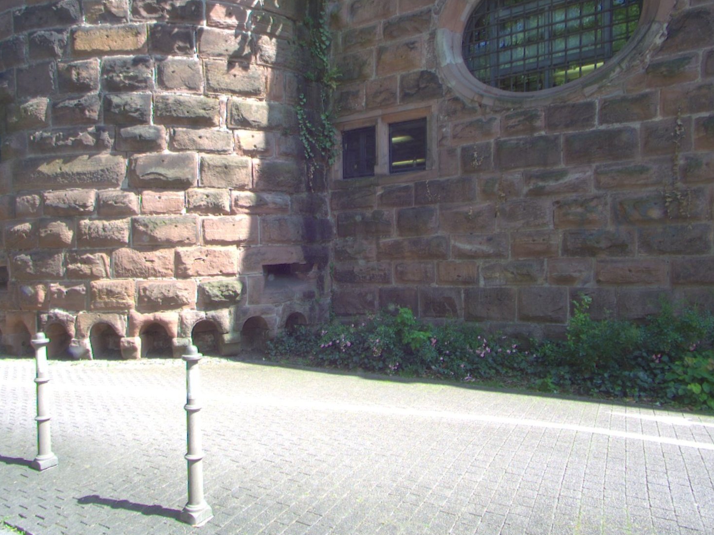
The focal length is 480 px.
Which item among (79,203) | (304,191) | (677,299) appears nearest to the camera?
(677,299)

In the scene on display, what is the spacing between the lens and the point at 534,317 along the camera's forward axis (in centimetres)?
671

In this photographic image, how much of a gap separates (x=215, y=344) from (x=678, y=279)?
6.19 m

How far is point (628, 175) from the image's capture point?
6.23 metres

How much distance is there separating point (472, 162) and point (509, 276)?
1.63 m

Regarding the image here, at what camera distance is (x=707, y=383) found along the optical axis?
16.3ft

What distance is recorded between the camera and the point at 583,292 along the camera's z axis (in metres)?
6.45

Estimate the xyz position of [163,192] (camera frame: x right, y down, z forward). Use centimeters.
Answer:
(-272, -102, 660)

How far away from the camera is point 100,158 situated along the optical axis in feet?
21.3

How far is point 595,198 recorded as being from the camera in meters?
6.44

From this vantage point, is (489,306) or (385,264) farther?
(385,264)

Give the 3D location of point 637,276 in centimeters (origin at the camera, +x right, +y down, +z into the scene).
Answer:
(342, 11, 619)

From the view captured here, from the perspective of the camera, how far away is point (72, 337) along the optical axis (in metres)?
6.53

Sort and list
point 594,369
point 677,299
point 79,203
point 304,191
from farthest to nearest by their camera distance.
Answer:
point 304,191
point 79,203
point 677,299
point 594,369

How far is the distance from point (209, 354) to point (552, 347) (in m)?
4.83

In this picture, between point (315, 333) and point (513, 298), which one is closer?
point (513, 298)

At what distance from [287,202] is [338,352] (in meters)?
2.33

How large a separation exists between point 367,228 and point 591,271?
10.5 feet

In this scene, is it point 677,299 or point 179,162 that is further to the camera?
point 179,162

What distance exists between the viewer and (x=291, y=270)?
800 centimetres

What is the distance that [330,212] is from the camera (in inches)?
318

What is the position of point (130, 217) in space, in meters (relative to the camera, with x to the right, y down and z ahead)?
(-3.17, -0.67, 6.53)

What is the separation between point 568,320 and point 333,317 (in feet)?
11.6
